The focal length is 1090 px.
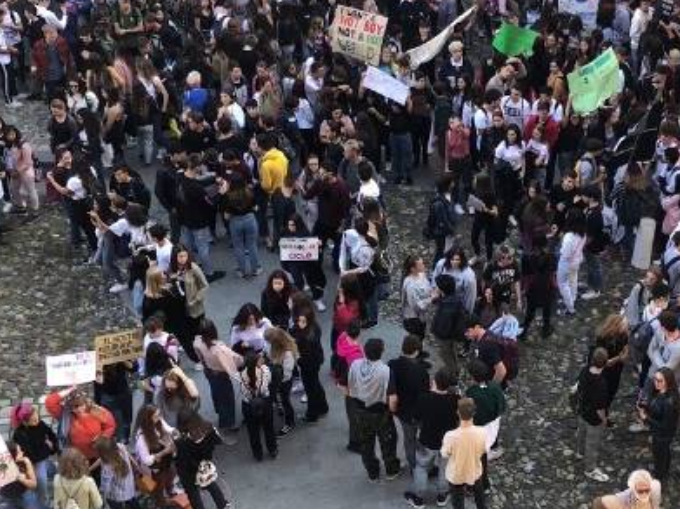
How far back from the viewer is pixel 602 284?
13.8 metres

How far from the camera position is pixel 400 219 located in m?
15.7

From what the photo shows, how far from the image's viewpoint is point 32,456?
9993 mm

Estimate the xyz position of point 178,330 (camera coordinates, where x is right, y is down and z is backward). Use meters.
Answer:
(-1.80, 0.86, -12.51)

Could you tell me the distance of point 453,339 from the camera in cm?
1156

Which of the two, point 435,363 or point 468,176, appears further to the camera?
point 468,176

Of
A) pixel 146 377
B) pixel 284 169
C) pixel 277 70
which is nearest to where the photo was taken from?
pixel 146 377

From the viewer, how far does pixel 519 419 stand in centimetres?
1162

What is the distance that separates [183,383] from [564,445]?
3982mm

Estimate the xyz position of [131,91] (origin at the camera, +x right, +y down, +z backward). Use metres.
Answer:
(-3.12, -2.47, -16.96)

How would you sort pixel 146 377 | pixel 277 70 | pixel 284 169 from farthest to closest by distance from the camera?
pixel 277 70 > pixel 284 169 > pixel 146 377

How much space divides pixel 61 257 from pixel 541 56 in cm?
819

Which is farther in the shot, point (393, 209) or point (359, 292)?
point (393, 209)

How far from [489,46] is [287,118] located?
705 centimetres

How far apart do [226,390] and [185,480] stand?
4.32ft

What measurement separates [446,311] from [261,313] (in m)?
1.92

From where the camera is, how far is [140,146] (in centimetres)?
1778

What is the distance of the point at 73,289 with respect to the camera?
14.7m

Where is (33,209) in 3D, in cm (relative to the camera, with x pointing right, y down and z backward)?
(-442, -65, -1648)

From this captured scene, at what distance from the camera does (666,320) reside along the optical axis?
33.7ft

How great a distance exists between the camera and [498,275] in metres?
11.9

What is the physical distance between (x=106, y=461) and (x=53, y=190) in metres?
6.04
